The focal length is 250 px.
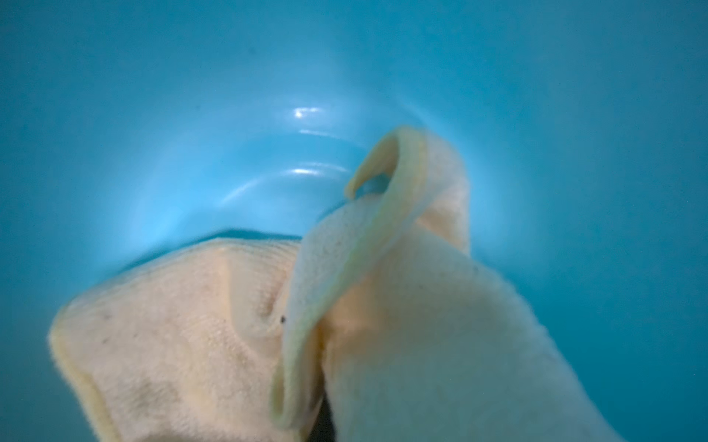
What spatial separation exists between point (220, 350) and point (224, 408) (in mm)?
21

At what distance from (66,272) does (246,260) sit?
0.212ft

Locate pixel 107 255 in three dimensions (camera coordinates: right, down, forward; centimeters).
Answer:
(-10.0, 1.3, 10.0)

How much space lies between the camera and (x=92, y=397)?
0.09 metres

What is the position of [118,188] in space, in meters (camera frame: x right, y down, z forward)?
(-0.095, -0.012, 0.099)

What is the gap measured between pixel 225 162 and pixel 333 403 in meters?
0.10

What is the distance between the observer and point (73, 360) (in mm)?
92

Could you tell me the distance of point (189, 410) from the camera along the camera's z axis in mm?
98

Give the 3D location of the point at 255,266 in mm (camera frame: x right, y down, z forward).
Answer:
(-41, 18, 103)

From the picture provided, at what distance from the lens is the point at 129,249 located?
4.04 inches

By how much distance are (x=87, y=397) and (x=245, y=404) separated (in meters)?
0.06

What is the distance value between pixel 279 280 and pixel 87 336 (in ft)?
0.24

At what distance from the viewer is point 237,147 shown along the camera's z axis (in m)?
0.11

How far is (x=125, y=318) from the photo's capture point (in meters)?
0.10

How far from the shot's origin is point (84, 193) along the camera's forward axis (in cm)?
9.4

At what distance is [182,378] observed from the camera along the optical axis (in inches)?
3.89

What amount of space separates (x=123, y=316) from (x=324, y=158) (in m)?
0.10

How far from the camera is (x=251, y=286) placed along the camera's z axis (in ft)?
0.34
